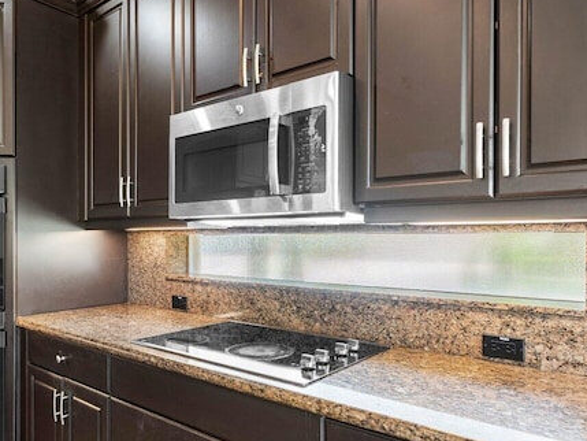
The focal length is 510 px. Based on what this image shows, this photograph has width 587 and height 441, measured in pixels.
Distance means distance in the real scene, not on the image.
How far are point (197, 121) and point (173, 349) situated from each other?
824 mm

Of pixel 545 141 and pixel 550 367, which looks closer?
pixel 545 141

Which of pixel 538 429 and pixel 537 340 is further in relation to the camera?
pixel 537 340

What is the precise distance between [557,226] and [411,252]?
0.46 m

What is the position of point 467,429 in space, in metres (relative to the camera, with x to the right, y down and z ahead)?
(0.34, 0.41, 1.02)

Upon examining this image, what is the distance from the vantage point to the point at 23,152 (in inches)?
90.5

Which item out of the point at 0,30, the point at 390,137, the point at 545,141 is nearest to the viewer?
the point at 545,141

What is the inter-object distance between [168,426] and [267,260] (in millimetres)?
854

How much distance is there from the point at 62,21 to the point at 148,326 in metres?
1.57

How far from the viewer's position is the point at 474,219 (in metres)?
1.38

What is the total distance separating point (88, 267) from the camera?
8.43 ft

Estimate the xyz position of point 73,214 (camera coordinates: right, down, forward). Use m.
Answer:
(-1.11, -0.03, 2.50)

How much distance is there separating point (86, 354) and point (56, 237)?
794 millimetres

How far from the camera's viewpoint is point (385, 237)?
1894 mm

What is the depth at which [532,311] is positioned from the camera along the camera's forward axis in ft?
5.00

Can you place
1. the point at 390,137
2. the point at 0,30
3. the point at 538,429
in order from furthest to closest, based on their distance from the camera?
the point at 0,30 > the point at 390,137 > the point at 538,429

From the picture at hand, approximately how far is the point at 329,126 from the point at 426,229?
1.81 feet

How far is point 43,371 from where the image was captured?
209 centimetres

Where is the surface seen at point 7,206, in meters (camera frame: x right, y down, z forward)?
(-1.30, -0.07, 2.24)

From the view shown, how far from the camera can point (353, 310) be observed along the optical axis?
1.90 metres

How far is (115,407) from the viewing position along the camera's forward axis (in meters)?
1.74

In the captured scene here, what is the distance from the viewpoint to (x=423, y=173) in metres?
1.41

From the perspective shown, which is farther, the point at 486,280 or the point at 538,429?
the point at 486,280
